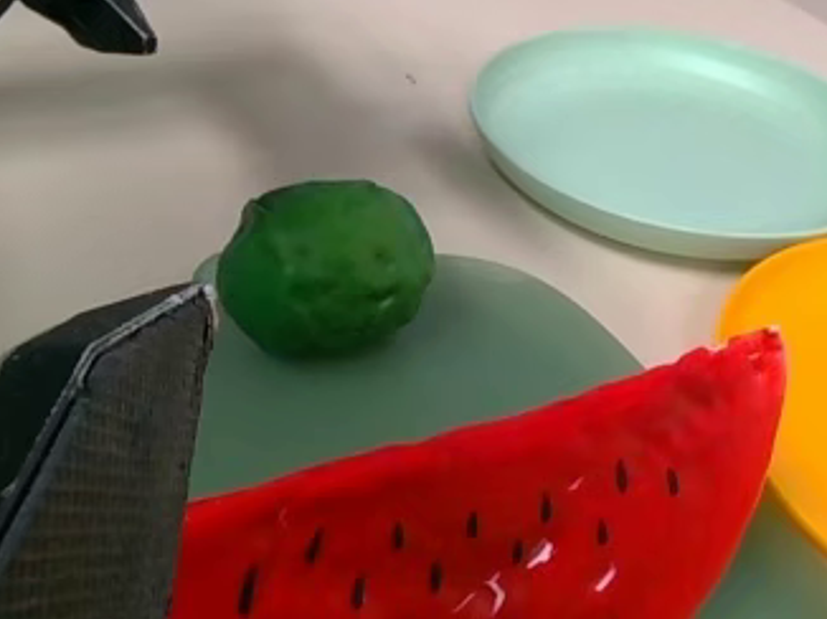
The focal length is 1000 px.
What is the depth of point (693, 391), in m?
0.24
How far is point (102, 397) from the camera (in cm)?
7.3
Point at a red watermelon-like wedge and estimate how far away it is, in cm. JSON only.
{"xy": [394, 615], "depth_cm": 19.1}
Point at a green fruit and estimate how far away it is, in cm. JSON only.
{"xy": [328, 265], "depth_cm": 30.3}
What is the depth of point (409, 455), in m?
0.20
